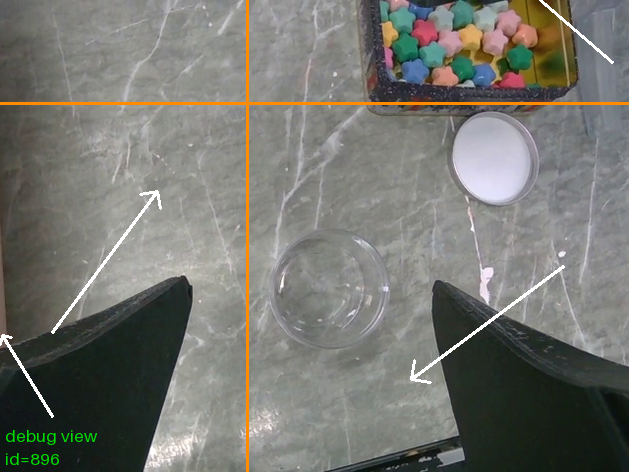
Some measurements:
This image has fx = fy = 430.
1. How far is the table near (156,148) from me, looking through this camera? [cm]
About 33.8 cm.
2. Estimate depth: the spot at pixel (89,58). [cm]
Its depth is about 33.7 cm.
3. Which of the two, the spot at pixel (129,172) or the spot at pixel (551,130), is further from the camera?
My answer is the spot at pixel (551,130).
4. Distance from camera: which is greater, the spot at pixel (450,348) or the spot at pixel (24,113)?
The spot at pixel (24,113) is further.
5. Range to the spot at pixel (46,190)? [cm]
It's roughly 32.2 cm from the lens.
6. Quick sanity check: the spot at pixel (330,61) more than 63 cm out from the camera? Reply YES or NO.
NO.
